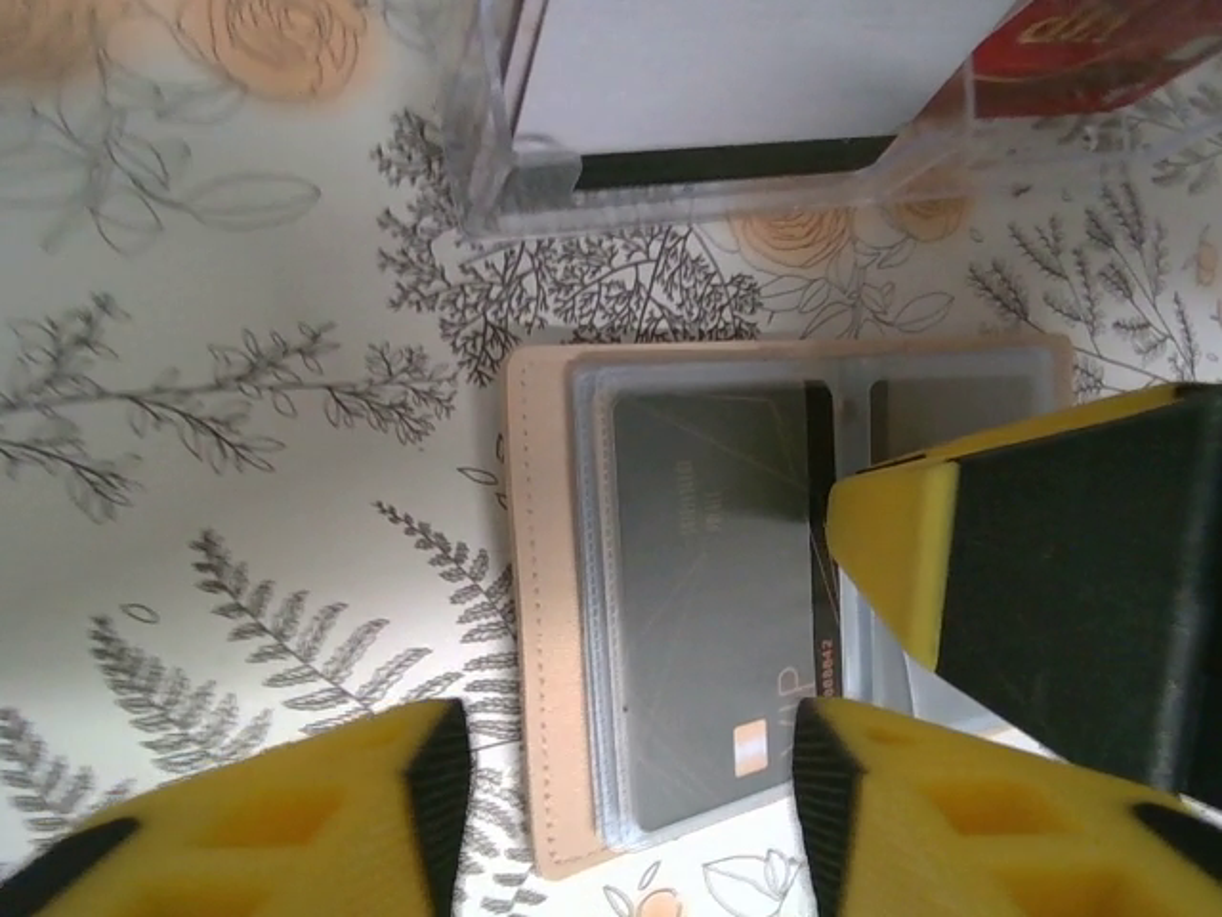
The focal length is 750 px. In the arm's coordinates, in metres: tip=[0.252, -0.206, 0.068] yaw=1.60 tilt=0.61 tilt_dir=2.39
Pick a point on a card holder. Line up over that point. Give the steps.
Card holder: pixel (655, 736)
Going straight down, the gripper lands at: (513, 638)
Error right in the picture ≈ 0.027 m
Error up in the picture ≈ -0.023 m
Picture right, in the arm's axes = (cos(yaw), sin(yaw)) = (cos(1.60), sin(1.60)) = (-0.029, 1.000)
Picture up, in the arm's axes = (-sin(yaw), cos(yaw)) = (-1.000, -0.029)
Move = error right × picture right + error up × picture up = 0.027 × (-0.029, 1.000) + (-0.023) × (-1.000, -0.029) = (0.022, 0.028) m
New position = tip + move = (0.252, -0.206) + (0.022, 0.028) = (0.274, -0.178) m
Distance to move = √(0.022² + 0.028²) = 0.036 m
Lined up to begin with (within 0.02 m)? 0.036 ≥ 0.02, so no
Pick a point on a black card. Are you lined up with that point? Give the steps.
Black card: pixel (722, 472)
Going straight down, the gripper lands at: (513, 638)
Error right in the picture ≈ 0.043 m
Error up in the picture ≈ 0.030 m
Picture right, in the arm's axes = (cos(yaw), sin(yaw)) = (cos(1.60), sin(1.60)) = (-0.029, 1.000)
Picture up, in the arm's axes = (-sin(yaw), cos(yaw)) = (-1.000, -0.029)
Move = error right × picture right + error up × picture up = 0.043 × (-0.029, 1.000) + 0.030 × (-1.000, -0.029) = (-0.031, 0.042) m
New position = tip + move = (0.252, -0.206) + (-0.031, 0.042) = (0.221, -0.164) m
Distance to move = √((-0.031)² + 0.042²) = 0.052 m
Lined up (within 0.02 m)? 0.052 ≥ 0.02, so no
